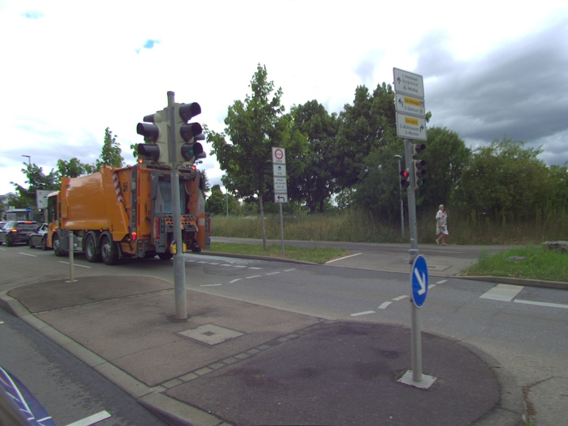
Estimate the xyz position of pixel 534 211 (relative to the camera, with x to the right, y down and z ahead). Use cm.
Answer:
(1086, -8, 1500)

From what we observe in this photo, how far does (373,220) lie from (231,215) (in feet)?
45.5

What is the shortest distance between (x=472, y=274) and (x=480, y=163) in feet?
29.7

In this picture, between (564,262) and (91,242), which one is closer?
(564,262)

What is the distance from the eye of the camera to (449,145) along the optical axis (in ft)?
54.0

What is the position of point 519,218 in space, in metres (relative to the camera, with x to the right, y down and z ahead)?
(10.20, 0.24, 14.95)

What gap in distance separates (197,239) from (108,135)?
60.2ft

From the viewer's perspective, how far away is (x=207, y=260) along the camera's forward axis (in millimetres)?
13390

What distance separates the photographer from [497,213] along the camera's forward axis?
15.8 meters

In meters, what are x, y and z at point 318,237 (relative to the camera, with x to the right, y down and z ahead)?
(1.94, 1.35, 19.80)

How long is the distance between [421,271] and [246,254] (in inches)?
274

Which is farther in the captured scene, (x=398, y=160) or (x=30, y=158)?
(x=30, y=158)

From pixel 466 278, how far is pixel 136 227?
30.7ft

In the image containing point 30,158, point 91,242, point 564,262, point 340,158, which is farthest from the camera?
point 30,158

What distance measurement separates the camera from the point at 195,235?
12038mm

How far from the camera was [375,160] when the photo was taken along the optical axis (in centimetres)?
1931

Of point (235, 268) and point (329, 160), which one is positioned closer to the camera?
point (235, 268)

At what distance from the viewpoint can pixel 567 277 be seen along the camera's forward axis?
7.13 meters

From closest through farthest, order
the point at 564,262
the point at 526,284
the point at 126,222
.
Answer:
1. the point at 526,284
2. the point at 564,262
3. the point at 126,222

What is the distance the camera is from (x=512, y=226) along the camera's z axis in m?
14.5

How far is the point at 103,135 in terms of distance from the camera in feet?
86.6

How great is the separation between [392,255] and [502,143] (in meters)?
8.23

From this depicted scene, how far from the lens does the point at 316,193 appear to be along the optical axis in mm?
26804
